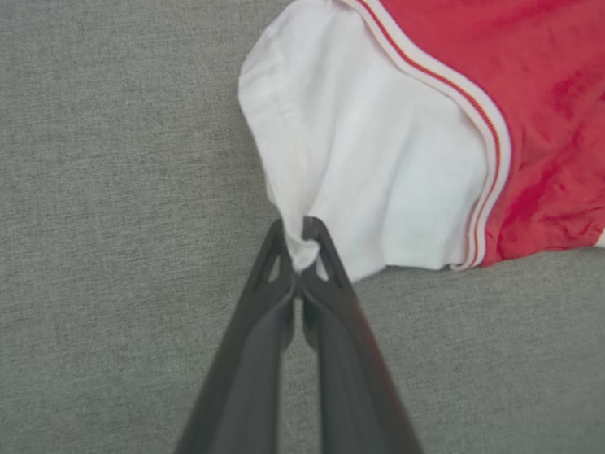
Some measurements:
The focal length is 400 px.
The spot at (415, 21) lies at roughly 7.2 inches from the camera.
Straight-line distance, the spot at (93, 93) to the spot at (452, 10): 6.8 inches.
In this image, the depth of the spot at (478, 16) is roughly 7.5 inches.
